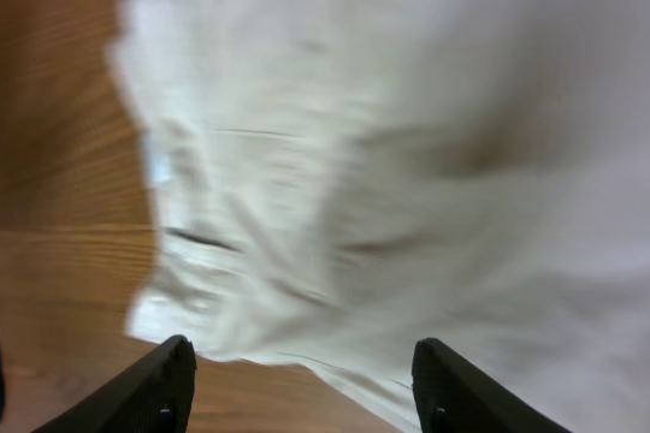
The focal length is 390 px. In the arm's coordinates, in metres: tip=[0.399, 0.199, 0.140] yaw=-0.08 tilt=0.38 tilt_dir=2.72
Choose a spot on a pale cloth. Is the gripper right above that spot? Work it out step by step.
Pale cloth: pixel (421, 150)
Spot straight below the gripper: (394, 204)
Gap right in the image ≈ 0.012 m
Gap up in the image ≈ 0.032 m
Image right, in the arm's axes = (cos(yaw), sin(yaw)) = (cos(-0.08), sin(-0.08)) = (0.997, -0.080)
Image up, in the arm's axes = (-sin(yaw), cos(yaw)) = (0.080, 0.997)
Move = gap right * image right + gap up * image up = 0.012 * (0.997, -0.080) + 0.032 * (0.080, 0.997) = (0.015, 0.031) m
New position = tip + move = (0.399, 0.199) + (0.015, 0.031) = (0.414, 0.230) m
Length of the move = sqrt(0.015^2 + 0.031^2) = 0.034 m
Lined up (within 0.02 m)? 0.034 >= 0.02, so no
